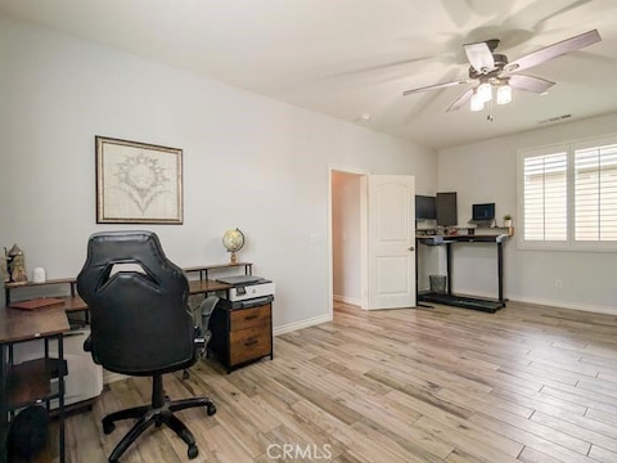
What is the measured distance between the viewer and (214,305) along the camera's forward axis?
246 centimetres

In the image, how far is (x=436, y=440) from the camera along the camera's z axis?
6.47 feet

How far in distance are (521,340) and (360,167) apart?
291 cm

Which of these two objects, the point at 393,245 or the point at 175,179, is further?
the point at 393,245

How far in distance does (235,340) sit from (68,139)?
2.12m

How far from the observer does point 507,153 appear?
5657 millimetres

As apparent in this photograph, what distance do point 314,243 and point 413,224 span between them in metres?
1.93

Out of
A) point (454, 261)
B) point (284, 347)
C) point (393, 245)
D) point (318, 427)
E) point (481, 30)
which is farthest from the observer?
point (454, 261)

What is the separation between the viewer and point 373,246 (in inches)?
199

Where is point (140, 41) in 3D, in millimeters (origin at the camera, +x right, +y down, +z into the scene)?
(-1379, -1550, 2526)

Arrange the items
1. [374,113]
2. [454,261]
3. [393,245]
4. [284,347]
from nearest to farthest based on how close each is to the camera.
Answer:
1. [284,347]
2. [374,113]
3. [393,245]
4. [454,261]

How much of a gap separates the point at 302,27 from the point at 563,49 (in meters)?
1.84

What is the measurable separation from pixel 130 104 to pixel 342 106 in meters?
2.45

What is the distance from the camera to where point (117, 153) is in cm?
258

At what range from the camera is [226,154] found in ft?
11.0

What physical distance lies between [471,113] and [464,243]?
246 cm

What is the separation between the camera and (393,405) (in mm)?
2331

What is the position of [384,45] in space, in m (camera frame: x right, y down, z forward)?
(0.63, -1.55, 2.75)

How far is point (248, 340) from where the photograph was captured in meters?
2.89

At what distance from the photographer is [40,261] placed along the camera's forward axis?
2234mm

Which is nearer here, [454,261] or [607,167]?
[607,167]

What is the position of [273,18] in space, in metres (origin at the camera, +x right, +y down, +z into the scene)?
(-0.27, -1.54, 2.31)

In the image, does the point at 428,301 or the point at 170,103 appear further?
the point at 428,301
